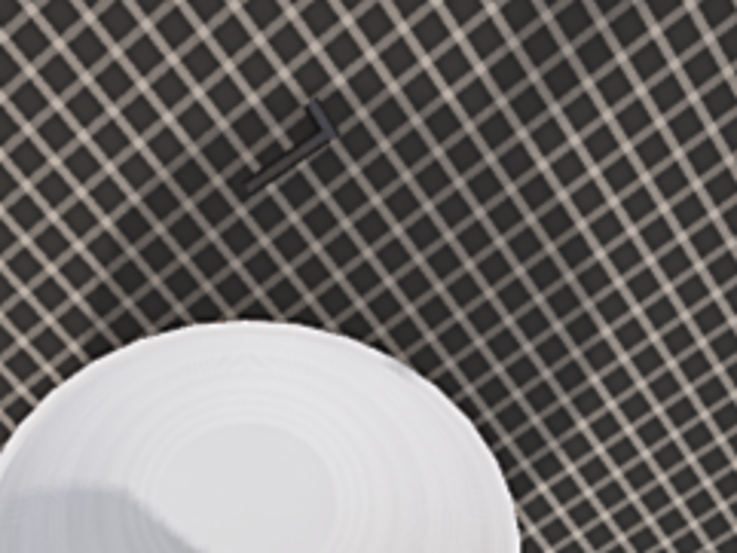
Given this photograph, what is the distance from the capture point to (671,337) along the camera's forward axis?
26.2cm

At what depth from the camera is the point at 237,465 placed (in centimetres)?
24.1

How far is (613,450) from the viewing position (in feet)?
0.87

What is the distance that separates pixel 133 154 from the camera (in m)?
0.22

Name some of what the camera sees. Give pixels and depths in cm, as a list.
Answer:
- hex key [295,151]: 22.8 cm
- bowl [243,551]: 24.6 cm

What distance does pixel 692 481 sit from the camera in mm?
273

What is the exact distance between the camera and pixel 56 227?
22.4 centimetres
